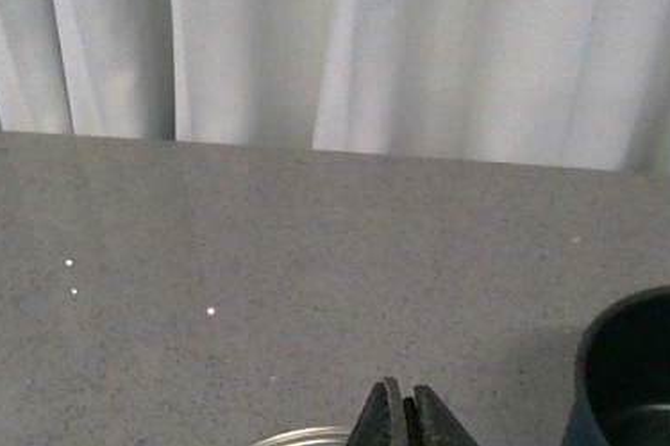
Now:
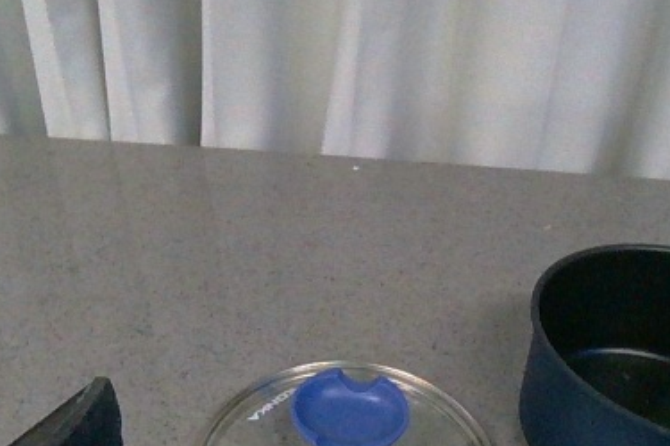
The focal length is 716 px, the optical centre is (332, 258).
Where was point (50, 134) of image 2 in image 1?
[5, 127]
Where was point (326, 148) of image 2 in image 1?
[317, 141]
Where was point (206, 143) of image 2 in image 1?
[181, 137]
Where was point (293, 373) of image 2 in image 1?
[273, 445]
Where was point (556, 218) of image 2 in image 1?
[584, 227]
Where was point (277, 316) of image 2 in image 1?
[258, 361]
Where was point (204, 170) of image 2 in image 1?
[178, 170]
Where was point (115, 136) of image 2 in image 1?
[77, 128]
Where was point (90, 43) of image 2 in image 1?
[43, 24]
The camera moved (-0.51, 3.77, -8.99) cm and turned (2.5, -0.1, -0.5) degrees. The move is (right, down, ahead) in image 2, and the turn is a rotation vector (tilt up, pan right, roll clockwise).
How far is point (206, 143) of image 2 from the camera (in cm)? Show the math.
In image 1: (181, 137)
Lens distortion: small
Corrected for the turn = (181, 137) rotated by (-2.5, 0.1, 0.5) degrees = (184, 168)
Disparity in y = 168 - 143 = 25 px
Pixels from centre = 168 - 258 = -90 px
Depth = (focal length × move down - pixels from centre × move ahead) / disparity = (716 × 3.77 - (-90) × (-8.99)) / 25 = (2699.32 - 809.1) / 25 = 1890.22 / 25 = 75.6 cm
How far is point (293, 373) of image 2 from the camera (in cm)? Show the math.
In image 1: (273, 445)
Lens distortion: small
Corrected for the turn = (273, 445) rotated by (-2.5, 0.1, 0.5) degrees = (272, 478)
Disparity in y = 478 - 373 = 105 px
Pixels from centre = 478 - 258 = 220 px
Depth = (focal length × move down - pixels from centre × move ahead) / disparity = (716 × 3.77 - 220 × (-8.99)) / 105 = (2699.32 - (-1977.8)) / 105 = 4677.12 / 105 = 44.5 cm
